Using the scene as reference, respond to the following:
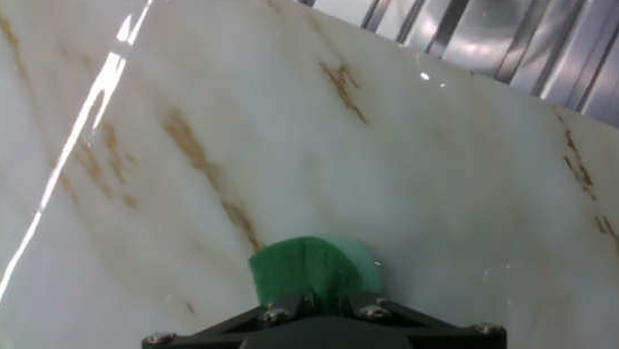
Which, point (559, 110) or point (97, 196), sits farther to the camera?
point (97, 196)

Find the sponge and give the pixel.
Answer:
(306, 268)

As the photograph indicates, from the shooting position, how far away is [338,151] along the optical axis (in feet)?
0.932

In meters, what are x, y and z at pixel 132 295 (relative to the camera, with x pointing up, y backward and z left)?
(-0.070, -0.303, 0.102)

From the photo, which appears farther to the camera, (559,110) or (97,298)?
(97,298)

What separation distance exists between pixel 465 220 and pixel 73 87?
0.788 feet

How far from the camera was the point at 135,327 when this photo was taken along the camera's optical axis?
302mm

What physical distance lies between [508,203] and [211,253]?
0.168m

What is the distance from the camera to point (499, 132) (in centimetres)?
27.1

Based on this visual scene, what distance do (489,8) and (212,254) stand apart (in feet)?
0.682

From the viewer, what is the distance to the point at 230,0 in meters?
0.295

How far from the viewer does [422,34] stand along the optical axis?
280 millimetres

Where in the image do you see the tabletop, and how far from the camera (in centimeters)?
(442,176), 27.5 centimeters

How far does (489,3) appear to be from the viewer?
27.5cm

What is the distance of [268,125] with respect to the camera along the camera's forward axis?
291 millimetres

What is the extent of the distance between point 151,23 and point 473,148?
0.199 meters

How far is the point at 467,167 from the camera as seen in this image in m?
0.273

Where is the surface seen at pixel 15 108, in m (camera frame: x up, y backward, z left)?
(0.040, -0.316, 0.177)
